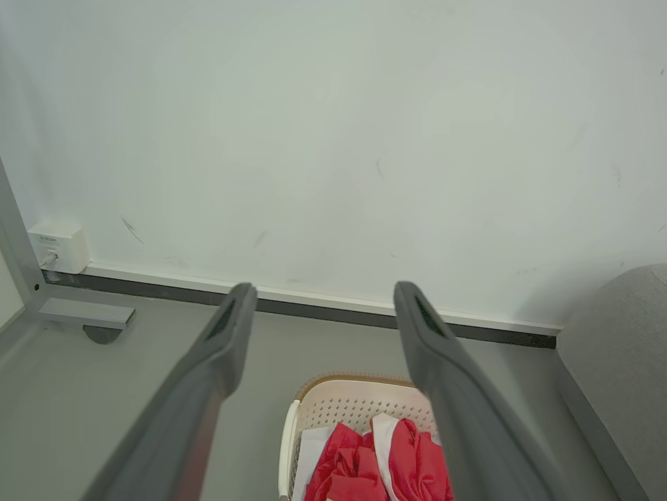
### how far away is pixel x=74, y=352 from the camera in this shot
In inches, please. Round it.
23 inches

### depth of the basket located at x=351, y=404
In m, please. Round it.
0.50 meters

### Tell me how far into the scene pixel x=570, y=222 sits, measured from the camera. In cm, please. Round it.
66 centimeters

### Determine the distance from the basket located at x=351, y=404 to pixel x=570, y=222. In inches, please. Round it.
21 inches

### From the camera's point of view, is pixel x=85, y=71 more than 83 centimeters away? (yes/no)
no

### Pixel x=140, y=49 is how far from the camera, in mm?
508 millimeters

